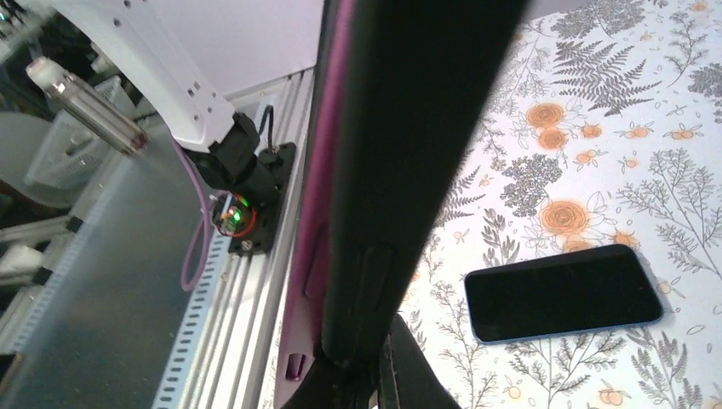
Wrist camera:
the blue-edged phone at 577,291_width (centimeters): 6.8
